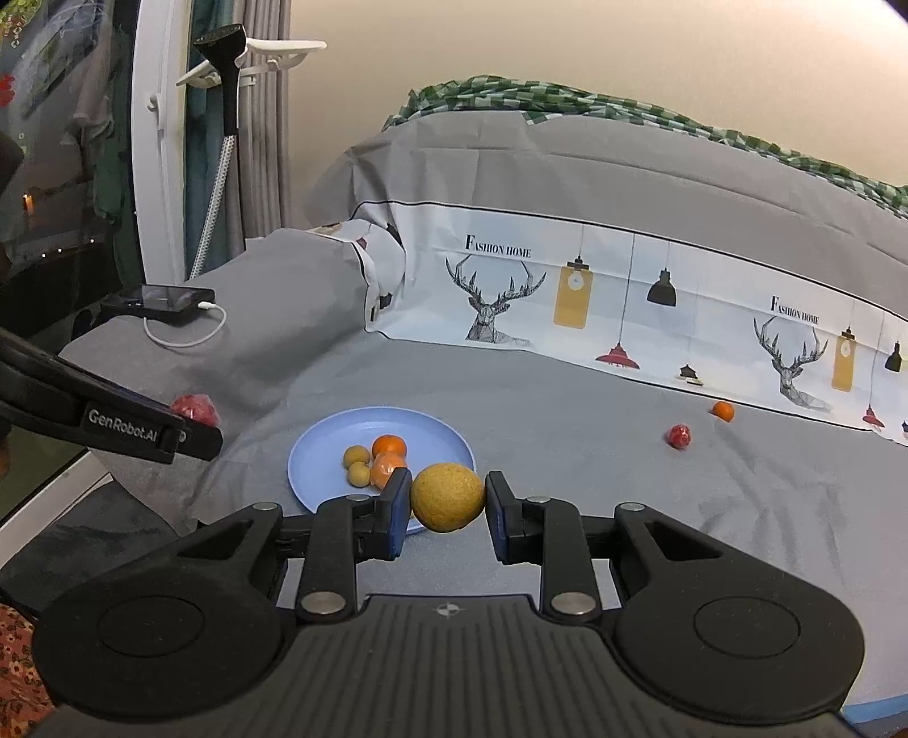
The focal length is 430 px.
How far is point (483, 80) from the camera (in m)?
0.77
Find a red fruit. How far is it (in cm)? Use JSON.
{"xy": [679, 436], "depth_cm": 50.4}
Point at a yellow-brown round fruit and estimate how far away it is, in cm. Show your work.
Location: (446, 493)
Endpoints: (447, 462), (447, 532)
Size in pixels = 532 - 462 = 70 px
Actual size ≈ 2.2 cm
Distance = focal length * actual size / size in pixels = 430 * 2.2 / 70 = 13.5 cm
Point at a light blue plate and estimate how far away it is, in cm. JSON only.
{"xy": [316, 472], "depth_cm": 43.7}
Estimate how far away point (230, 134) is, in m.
0.72
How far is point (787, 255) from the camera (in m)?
0.60
